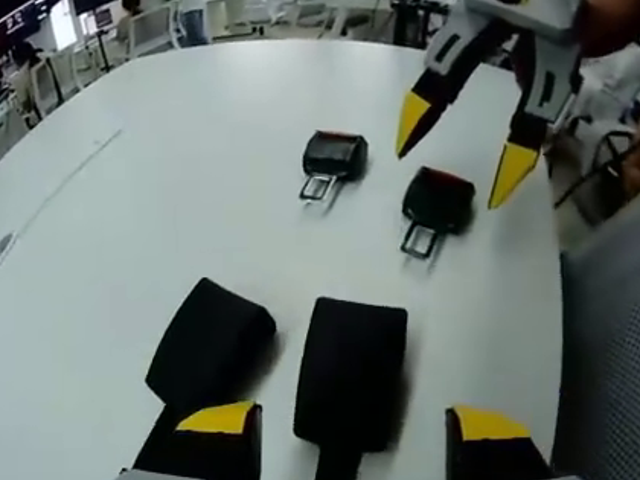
Which of the surface at x=314, y=206 and the surface at x=588, y=355 is the camera farther from? Answer: surface at x=314, y=206
Pick the farther one: the surface at x=578, y=54 or the surface at x=255, y=31. Answer: surface at x=255, y=31
Which of the two, the surface at x=284, y=159 or the surface at x=299, y=230, is further from the camera? Answer: surface at x=284, y=159
How far back from the lens is the surface at x=366, y=198? (in cm) Roughly is fine. Answer: 26
Give an estimate of the distance between the surface at x=588, y=355 and the surface at x=299, y=230. (in cm) Roughly is fine. Answer: 24
